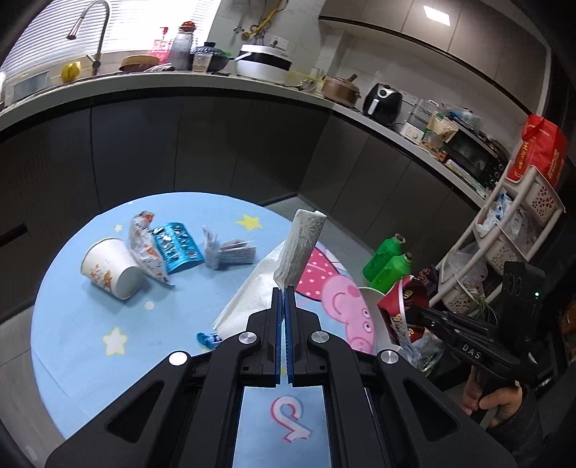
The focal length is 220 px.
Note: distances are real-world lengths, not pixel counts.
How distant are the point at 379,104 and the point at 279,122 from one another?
2.441 ft

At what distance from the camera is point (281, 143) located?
46.58 inches

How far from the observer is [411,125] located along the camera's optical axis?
3.859 feet

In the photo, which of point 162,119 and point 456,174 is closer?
point 162,119

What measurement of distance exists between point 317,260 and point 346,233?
4.038 feet

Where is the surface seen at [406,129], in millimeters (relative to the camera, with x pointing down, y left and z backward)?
(-778, -854, -1211)

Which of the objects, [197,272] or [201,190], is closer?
[197,272]

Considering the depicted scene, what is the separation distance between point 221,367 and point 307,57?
213.9 cm

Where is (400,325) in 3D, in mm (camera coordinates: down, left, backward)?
(70, -99, -159)

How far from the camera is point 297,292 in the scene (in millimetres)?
352

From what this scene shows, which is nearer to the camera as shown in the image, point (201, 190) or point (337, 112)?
point (201, 190)

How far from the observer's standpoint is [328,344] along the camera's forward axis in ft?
0.25

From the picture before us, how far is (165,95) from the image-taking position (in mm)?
546

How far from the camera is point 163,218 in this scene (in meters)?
0.37

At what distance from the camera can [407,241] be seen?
50.26 inches

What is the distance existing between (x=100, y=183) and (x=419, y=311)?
0.91 meters

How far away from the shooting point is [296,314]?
97 mm

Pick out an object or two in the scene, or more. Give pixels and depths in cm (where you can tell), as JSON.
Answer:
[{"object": "small blue candy wrapper", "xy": [208, 339], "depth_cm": 23.4}, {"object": "round blue table", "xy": [72, 324]}, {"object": "white storage rack", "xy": [518, 223]}, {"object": "paper cup", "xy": [110, 268], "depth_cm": 21.6}, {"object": "folded leaflet", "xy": [229, 254], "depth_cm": 33.0}, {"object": "white paper napkin", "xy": [301, 248], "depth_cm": 13.5}]
